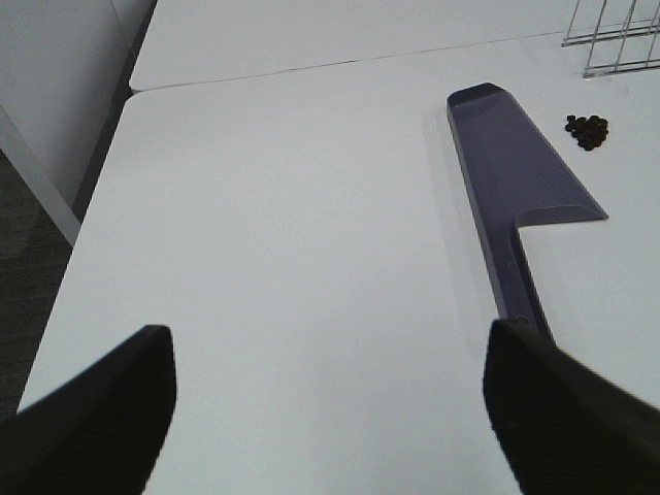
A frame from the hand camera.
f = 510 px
**Question:** Under 100 cm from my fingertips to the dustpan? Return a boolean.
**Answer:** True

